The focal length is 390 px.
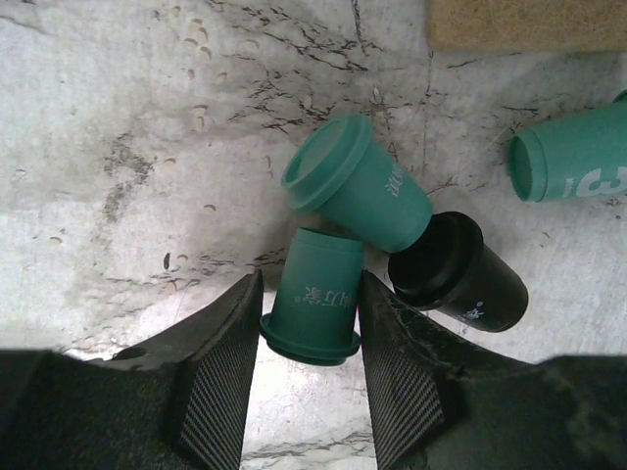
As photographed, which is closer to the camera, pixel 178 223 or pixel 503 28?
pixel 503 28

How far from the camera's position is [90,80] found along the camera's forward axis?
0.13 meters

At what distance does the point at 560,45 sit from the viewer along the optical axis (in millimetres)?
125

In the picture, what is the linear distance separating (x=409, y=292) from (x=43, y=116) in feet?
0.46

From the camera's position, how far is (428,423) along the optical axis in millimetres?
61

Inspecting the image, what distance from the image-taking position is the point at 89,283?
0.497 ft

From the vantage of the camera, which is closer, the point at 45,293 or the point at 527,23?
the point at 527,23

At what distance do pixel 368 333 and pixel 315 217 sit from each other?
0.05 m

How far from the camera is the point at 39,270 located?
149mm

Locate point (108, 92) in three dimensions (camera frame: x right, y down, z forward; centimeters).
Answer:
(-7.2, -5.0, 13.2)

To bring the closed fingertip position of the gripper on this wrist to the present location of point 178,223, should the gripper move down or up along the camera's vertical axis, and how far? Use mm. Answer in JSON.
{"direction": "up", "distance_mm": 23}

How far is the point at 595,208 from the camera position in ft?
0.49

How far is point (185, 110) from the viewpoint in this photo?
0.13 meters

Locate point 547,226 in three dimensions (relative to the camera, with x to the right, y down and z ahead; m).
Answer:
(0.091, -0.004, 0.150)

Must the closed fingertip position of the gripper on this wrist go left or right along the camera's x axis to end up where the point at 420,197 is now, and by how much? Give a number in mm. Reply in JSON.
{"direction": "right", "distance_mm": 39}

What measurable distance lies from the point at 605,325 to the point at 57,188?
0.23 m

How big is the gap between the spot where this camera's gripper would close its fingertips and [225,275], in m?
0.03

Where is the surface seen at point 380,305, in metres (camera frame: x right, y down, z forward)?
(0.018, 0.019, 0.107)

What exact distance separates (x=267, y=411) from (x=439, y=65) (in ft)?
0.51

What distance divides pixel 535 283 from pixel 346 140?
0.345 ft

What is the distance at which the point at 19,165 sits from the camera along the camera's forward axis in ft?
0.45

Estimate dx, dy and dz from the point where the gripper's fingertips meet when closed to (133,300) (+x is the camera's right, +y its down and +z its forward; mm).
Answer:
(-67, 7, 5)

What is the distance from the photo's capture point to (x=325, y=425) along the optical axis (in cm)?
17.3

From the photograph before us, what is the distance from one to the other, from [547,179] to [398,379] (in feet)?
0.28

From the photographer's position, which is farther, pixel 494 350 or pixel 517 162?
pixel 494 350
